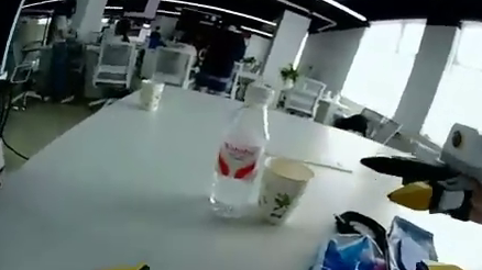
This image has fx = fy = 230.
If the photo were rotated 90 degrees counterclockwise, would the small cup near <151, 90> appear above or below the paper cup near <281, 197>? -> below
Reading across the image the way English is read, which one comes later, the paper cup near <281, 197> or the small cup near <151, 90>? -> the paper cup
With scissors working up from the picture's bottom, which of the paper cup near <281, 197> or the small cup near <151, 90> do they reach first? -> the paper cup
Adding atmospheric haze in post, where far objects fade toward gray, which of the small cup near <151, 90> or the paper cup near <281, 197> would fade more toward gray? -> the small cup
If this were one lens of a stereo pair, which would show the smaller disparity between left and right images: the paper cup near <281, 197> or the small cup near <151, 90>? -> the small cup
